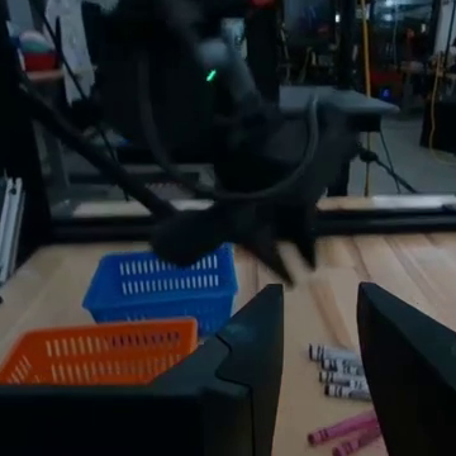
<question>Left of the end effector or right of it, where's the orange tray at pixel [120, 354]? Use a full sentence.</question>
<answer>In the photo, the orange tray at pixel [120, 354] is found to the left of the gripper.</answer>
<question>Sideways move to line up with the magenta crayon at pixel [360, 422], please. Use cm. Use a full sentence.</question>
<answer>The lateral move that lines the hand up with the magenta crayon at pixel [360, 422] is 5.5cm right.</answer>
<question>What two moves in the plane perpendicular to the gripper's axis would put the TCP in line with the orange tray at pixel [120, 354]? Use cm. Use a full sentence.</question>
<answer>To center the orange tray at pixel [120, 354] on the tool axis, the gripper moves 15.6cm left and 18.3cm down.</answer>
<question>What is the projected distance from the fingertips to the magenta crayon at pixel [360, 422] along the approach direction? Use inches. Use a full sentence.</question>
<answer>The gripper's remaining advance to be level with the magenta crayon at pixel [360, 422] is 6.4in.</answer>
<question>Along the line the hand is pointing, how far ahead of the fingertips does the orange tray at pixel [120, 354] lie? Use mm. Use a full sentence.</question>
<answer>The axial distance from the jaws to the orange tray at pixel [120, 354] is 215mm.</answer>
